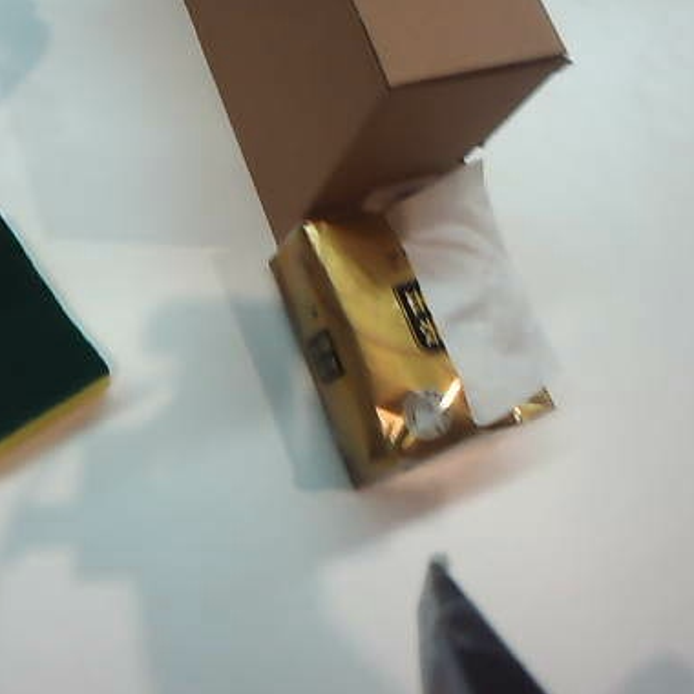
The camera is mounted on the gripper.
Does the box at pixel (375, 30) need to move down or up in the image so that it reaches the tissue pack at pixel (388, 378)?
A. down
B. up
A
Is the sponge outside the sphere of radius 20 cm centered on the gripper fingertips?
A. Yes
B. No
A
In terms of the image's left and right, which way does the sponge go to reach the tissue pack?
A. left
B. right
B
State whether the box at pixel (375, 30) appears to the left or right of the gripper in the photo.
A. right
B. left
A
